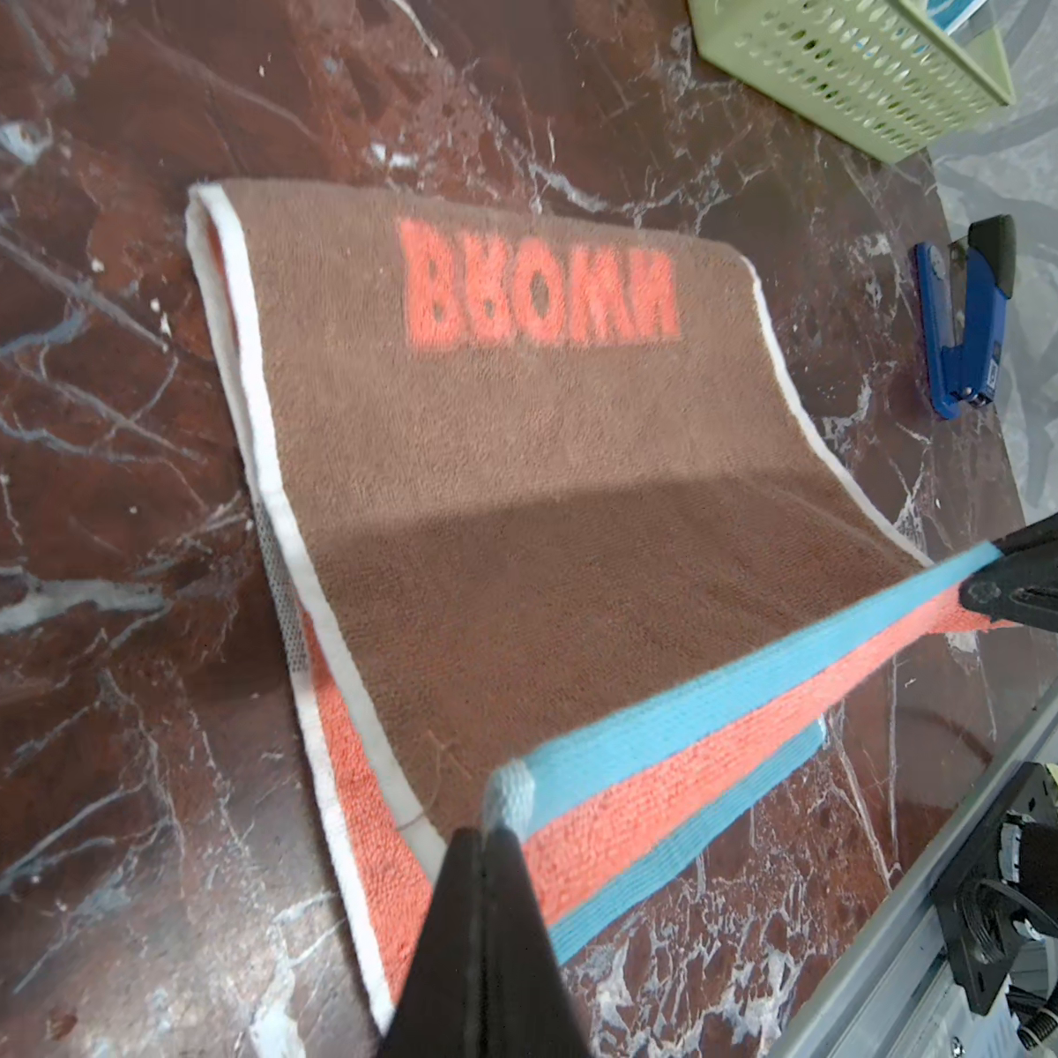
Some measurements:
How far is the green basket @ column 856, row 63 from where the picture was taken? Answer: approximately 37.7 cm
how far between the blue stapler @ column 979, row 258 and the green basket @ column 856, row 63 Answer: approximately 20.3 cm
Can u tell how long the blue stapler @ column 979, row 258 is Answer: approximately 13.9 cm
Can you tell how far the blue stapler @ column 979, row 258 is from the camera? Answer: approximately 47.6 cm
